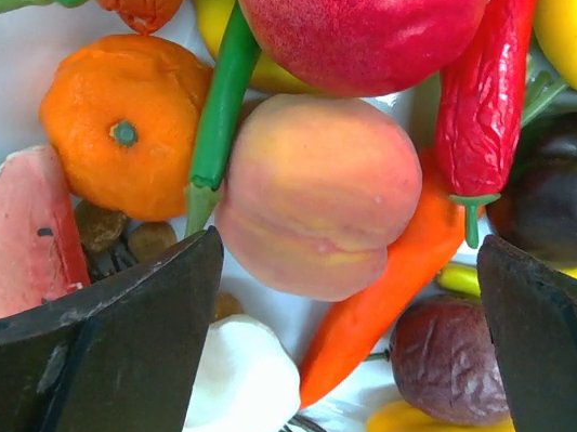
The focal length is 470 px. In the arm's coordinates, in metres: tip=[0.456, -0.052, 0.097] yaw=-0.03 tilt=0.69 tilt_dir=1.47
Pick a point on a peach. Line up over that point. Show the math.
Peach: pixel (315, 209)
Going straight down, the gripper lands at: (346, 240)
Gap right in the image ≈ -0.010 m
Gap up in the image ≈ 0.012 m
Image right, in the arm's axes = (cos(yaw), sin(yaw)) = (cos(-0.03), sin(-0.03)) = (1.000, -0.030)
Image up, in the arm's axes = (-sin(yaw), cos(yaw)) = (0.030, 1.000)
Move = gap right × image right + gap up × image up = -0.010 × (1.000, -0.030) + 0.012 × (0.030, 1.000) = (-0.010, 0.012) m
Target = tip + move = (0.456, -0.052) + (-0.010, 0.012) = (0.446, -0.040) m
Length of the move = √((-0.010)² + 0.012²) = 0.016 m
Lined up before the move (within 0.02 m)? 0.016 < 0.02, so yes
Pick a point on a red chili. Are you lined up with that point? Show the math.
Red chili: pixel (484, 90)
Going straight down, the gripper lands at: (346, 240)
Gap right in the image ≈ 0.045 m
Gap up in the image ≈ 0.049 m
Image right, in the arm's axes = (cos(yaw), sin(yaw)) = (cos(-0.03), sin(-0.03)) = (1.000, -0.030)
Image up, in the arm's axes = (-sin(yaw), cos(yaw)) = (0.030, 1.000)
Move = gap right × image right + gap up × image up = 0.045 × (1.000, -0.030) + 0.049 × (0.030, 1.000) = (0.046, 0.048) m
Target = tip + move = (0.456, -0.052) + (0.046, 0.048) = (0.502, -0.004) m
Length of the move = √(0.046² + 0.048²) = 0.066 m
Lined up (within 0.02 m)? 0.066 ≥ 0.02, so no
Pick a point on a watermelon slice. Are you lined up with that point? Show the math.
Watermelon slice: pixel (22, 256)
Going straight down, the gripper lands at: (346, 240)
Gap right in the image ≈ -0.113 m
Gap up in the image ≈ -0.007 m
Image right, in the arm's axes = (cos(yaw), sin(yaw)) = (cos(-0.03), sin(-0.03)) = (1.000, -0.030)
Image up, in the arm's axes = (-sin(yaw), cos(yaw)) = (0.030, 1.000)
Move = gap right × image right + gap up × image up = -0.113 × (1.000, -0.030) + (-0.007) × (0.030, 1.000) = (-0.113, -0.004) m
Target = tip + move = (0.456, -0.052) + (-0.113, -0.004) = (0.343, -0.056) m
Length of the move = √((-0.113)² + (-0.004)²) = 0.113 m
Lined up (within 0.02 m)? 0.113 ≥ 0.02, so no
